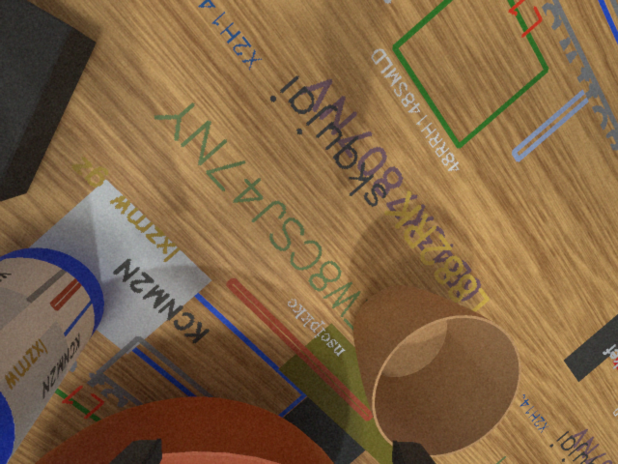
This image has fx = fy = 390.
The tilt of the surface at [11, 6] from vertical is 90 degrees.
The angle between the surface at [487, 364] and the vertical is 8 degrees.
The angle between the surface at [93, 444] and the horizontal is 84 degrees.
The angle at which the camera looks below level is 72 degrees.
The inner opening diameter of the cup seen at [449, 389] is 69 mm.
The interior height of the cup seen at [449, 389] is 49 mm.
